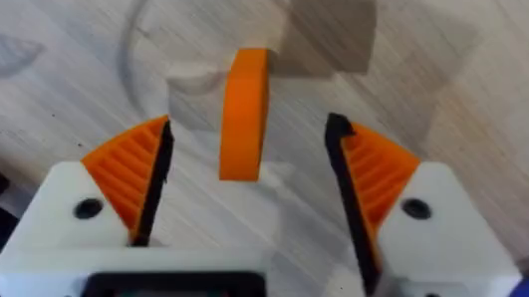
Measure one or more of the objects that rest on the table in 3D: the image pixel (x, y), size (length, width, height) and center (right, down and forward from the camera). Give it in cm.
1. orange block: [246, 97]; [4.0, 2.1, 8.8]; [-0.8, -2.6, 20.5] cm

